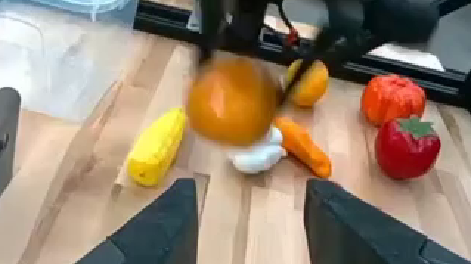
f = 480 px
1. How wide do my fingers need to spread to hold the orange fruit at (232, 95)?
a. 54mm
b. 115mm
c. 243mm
a
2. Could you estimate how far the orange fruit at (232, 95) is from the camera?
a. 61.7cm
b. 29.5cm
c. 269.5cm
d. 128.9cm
b
